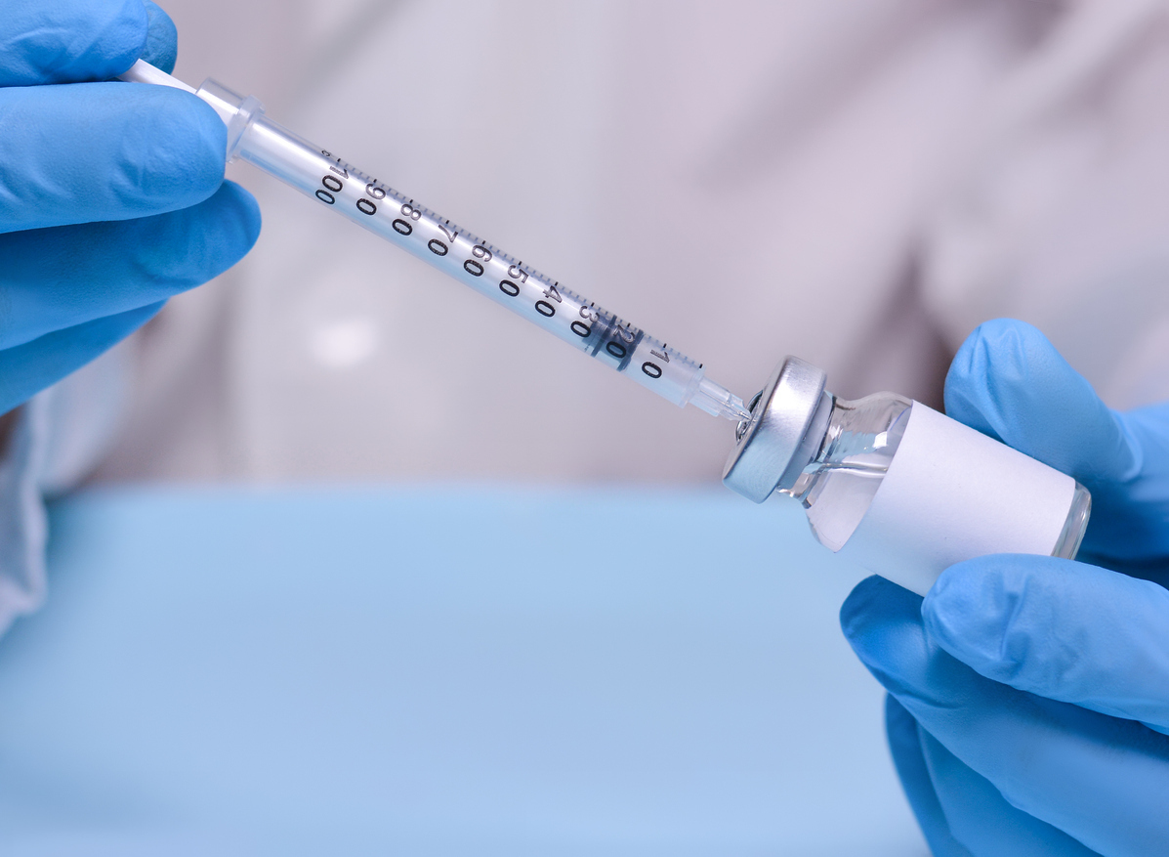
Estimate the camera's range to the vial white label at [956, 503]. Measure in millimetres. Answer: 149 mm
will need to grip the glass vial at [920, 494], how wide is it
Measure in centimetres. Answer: 2.2 cm
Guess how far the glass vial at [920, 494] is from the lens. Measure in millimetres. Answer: 148 mm
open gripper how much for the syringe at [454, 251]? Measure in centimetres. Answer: 0.7 cm
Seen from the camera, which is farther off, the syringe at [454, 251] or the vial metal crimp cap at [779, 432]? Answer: The syringe
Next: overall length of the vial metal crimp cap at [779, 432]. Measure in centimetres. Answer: 2.0 cm
